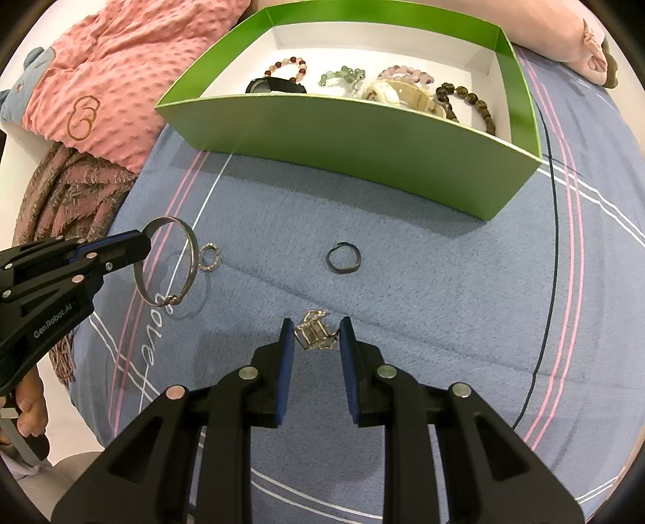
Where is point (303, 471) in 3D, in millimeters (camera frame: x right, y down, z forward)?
(-10, 143, 125)

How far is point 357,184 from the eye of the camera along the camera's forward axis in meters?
0.168

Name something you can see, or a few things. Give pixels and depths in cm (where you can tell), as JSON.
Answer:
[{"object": "dark ring", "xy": [344, 259]}, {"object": "blue sheet", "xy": [403, 302], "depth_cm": 14.2}, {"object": "small sparkly ring", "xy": [211, 258]}, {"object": "silver bangle", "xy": [169, 262]}]

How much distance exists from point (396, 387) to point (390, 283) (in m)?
0.084

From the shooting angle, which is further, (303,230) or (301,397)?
(303,230)

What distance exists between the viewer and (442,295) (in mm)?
138

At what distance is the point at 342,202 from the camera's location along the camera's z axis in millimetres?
167

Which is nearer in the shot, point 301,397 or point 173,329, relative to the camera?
point 301,397

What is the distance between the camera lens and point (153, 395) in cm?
16.2

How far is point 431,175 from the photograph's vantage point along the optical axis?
12.7 cm

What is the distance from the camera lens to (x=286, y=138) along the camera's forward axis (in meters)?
0.150

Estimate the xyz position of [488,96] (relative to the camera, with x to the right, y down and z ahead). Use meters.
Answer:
(0.162, -0.158, 0.153)

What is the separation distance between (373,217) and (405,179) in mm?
33

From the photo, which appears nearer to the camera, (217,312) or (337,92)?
(217,312)

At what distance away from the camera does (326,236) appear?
0.535 feet

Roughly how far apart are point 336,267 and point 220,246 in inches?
3.56

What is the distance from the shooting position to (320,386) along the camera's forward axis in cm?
13.9

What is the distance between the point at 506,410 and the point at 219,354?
0.673 feet
